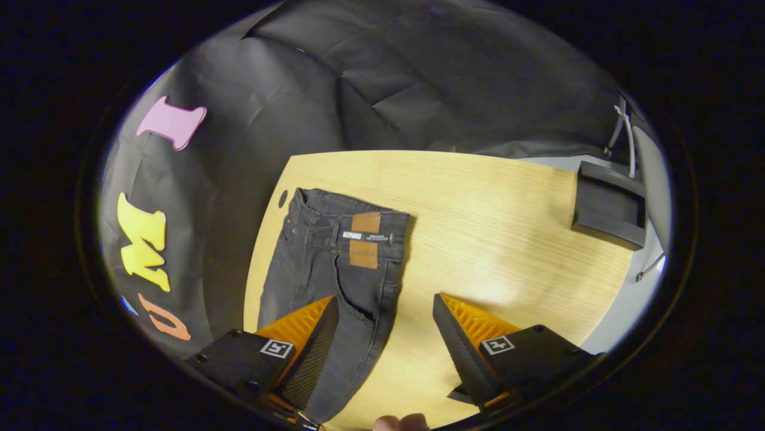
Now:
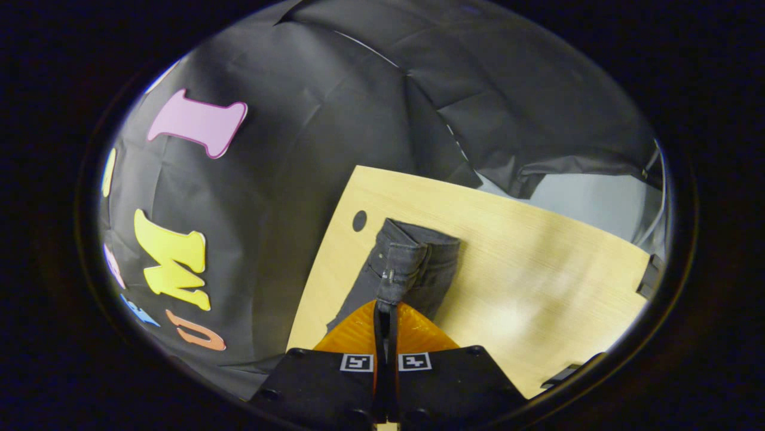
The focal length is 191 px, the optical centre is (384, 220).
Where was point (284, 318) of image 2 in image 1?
[232, 303]
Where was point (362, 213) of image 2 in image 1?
[285, 192]
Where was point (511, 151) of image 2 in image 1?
[451, 141]
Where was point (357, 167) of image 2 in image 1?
[291, 157]
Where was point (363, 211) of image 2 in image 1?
[286, 190]
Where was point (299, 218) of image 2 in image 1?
[239, 201]
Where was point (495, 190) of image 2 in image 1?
hidden
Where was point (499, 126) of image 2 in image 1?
[433, 117]
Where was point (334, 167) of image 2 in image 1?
[272, 158]
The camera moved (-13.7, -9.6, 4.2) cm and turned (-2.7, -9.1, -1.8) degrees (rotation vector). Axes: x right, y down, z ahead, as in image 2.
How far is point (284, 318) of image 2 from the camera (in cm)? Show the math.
Same point in image 1: (232, 303)
Lens distortion: too large to triangulate
Depth by eye ≈ 56.7 cm
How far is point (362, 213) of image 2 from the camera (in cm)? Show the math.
Same point in image 1: (285, 192)
Lens distortion: too large to triangulate
Depth by eye ≈ 45.6 cm
